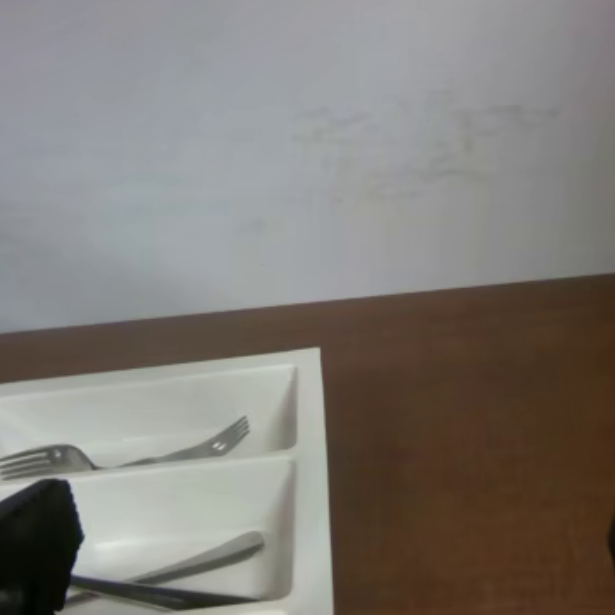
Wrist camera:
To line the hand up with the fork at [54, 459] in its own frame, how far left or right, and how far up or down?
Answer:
20.4 cm left; 19.5 cm down.
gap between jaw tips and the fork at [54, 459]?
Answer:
Approximately 37.1 cm.
